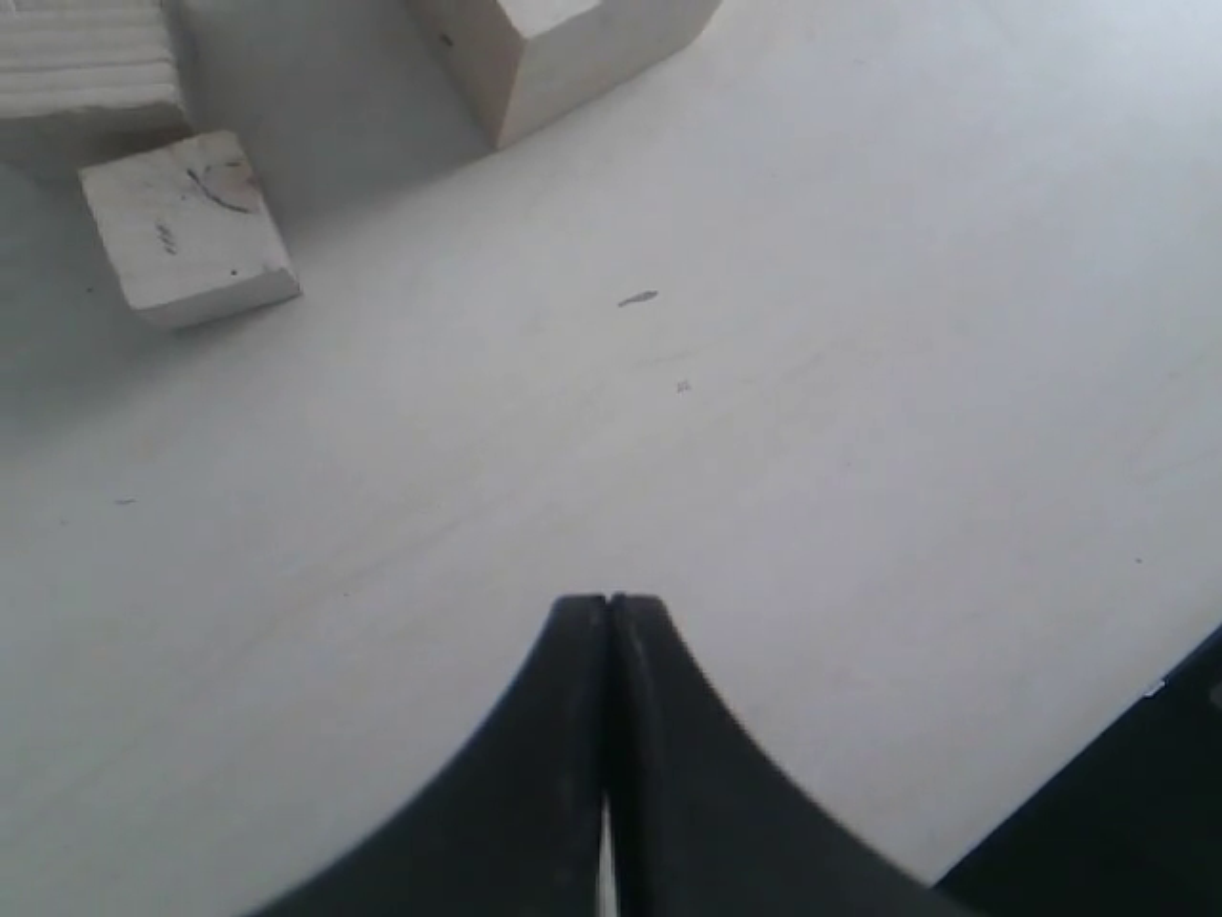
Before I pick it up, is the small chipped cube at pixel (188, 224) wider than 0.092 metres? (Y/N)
N
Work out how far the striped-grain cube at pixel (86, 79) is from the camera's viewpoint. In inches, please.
9.1
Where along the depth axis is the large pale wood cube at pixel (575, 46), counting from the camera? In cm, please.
24.8
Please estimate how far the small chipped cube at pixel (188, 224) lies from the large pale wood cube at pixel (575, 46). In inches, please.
4.3
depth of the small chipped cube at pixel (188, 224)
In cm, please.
24.4
